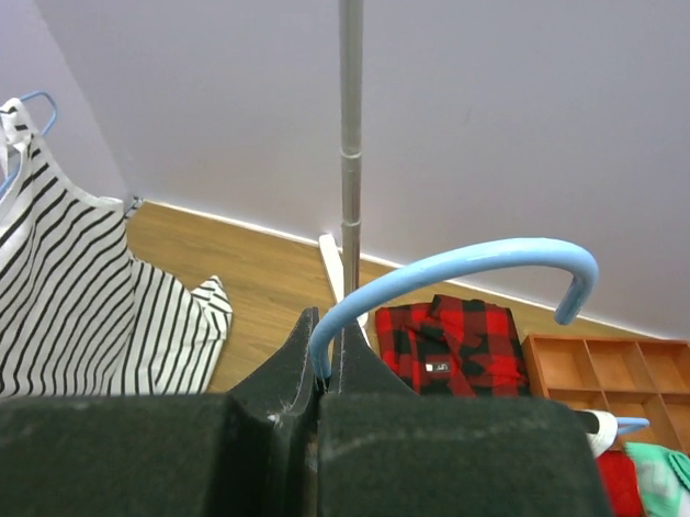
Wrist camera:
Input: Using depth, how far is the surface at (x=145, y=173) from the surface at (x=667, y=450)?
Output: About 98.3 cm
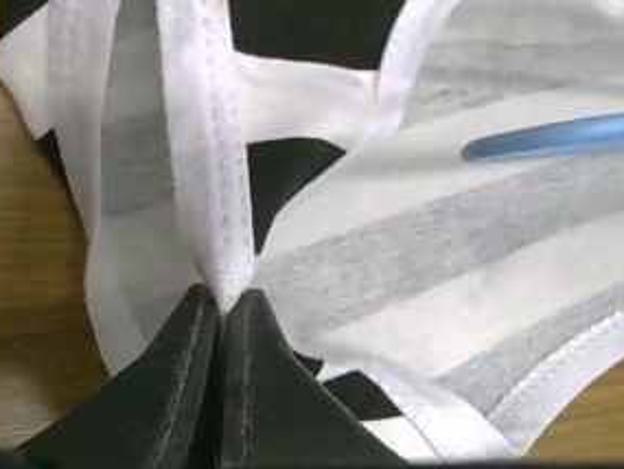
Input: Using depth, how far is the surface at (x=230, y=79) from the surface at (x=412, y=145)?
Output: About 7.4 cm
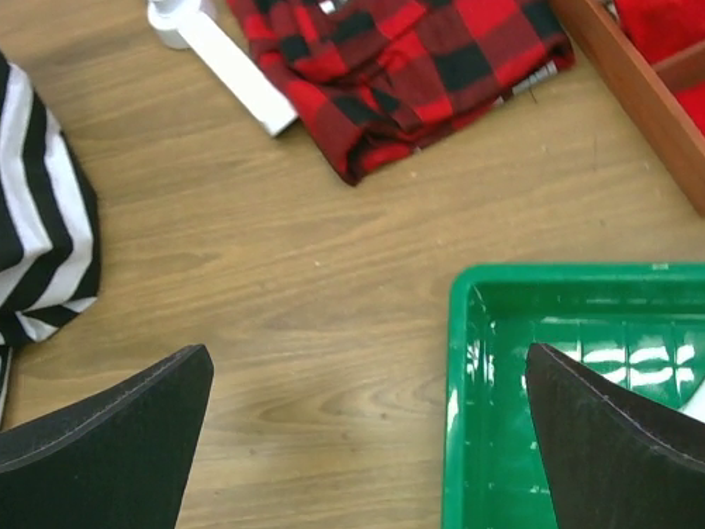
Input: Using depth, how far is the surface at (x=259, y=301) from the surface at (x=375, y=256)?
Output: About 9.4 cm
